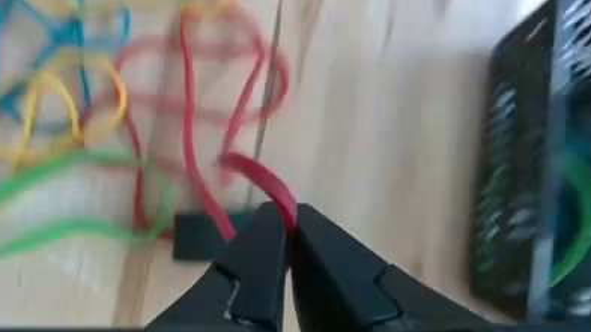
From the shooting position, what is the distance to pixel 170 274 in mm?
188

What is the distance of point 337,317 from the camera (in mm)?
76

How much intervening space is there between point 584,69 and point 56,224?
0.867 ft

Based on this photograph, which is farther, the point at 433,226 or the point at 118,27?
the point at 433,226

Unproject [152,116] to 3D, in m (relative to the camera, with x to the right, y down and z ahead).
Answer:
(-0.057, -0.020, 0.191)

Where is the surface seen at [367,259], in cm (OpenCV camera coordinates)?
(1.1, 1.5, 8.1)

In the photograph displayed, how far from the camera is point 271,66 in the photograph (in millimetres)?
212

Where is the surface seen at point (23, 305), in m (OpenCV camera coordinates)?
(-0.097, 0.050, 0.168)

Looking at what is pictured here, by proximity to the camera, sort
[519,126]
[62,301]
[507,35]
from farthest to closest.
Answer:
[507,35]
[519,126]
[62,301]

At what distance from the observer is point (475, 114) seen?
250 mm

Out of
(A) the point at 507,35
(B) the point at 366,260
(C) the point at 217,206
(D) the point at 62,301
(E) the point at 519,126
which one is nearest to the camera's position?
(B) the point at 366,260

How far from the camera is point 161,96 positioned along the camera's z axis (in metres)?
0.194

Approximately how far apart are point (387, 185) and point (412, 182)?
14 mm

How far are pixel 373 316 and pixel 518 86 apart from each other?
0.191 metres

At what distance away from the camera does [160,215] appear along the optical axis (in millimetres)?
189

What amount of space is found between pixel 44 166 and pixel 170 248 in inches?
2.23

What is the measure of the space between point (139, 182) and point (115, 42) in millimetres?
57

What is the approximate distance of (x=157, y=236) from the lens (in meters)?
0.188

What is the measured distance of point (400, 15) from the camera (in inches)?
9.44

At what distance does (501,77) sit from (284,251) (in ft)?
0.638

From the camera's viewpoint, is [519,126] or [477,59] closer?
[519,126]

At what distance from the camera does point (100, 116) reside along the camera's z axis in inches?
7.20

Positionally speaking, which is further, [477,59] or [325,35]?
[477,59]
